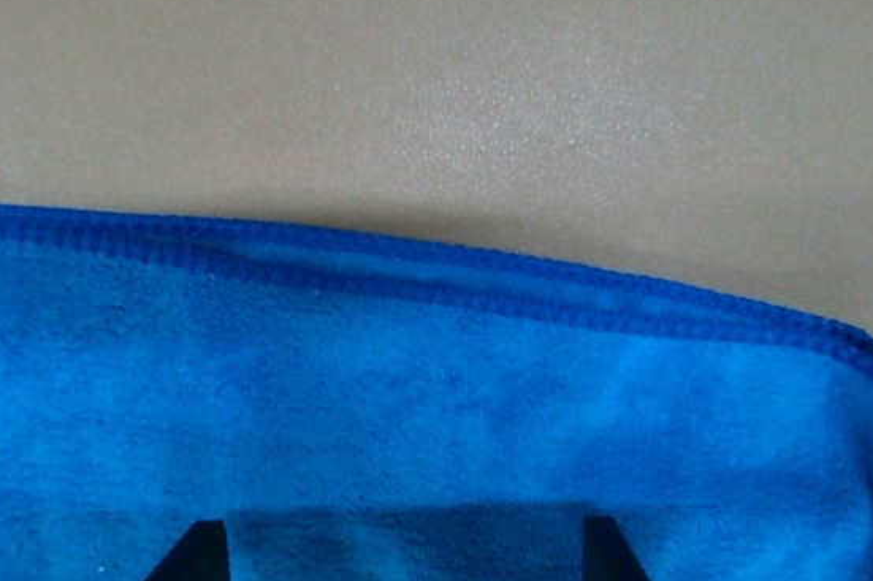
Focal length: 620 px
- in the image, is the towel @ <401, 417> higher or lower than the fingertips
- higher
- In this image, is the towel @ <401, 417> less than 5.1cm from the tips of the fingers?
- yes
